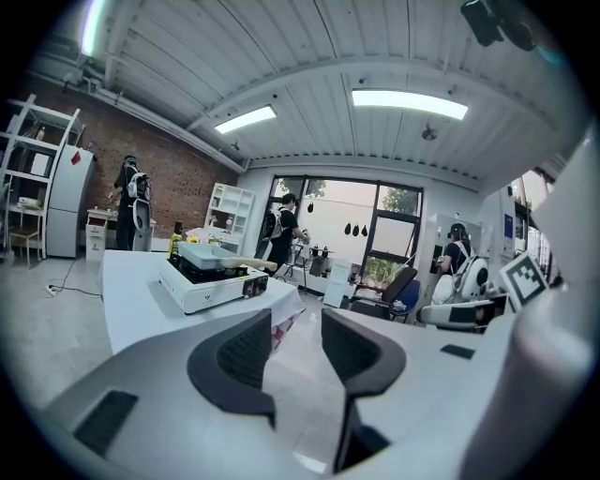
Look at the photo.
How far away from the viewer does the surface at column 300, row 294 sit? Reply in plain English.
Close to 2.6m.
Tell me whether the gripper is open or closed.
The gripper is open.
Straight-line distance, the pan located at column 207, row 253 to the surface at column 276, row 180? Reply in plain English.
Looks like 3.6m.
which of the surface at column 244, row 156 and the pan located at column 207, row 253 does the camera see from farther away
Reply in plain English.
Farther: the surface at column 244, row 156
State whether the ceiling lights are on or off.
switched on
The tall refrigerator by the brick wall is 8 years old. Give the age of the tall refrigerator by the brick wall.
8 years
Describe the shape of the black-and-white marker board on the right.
The marker board is square.
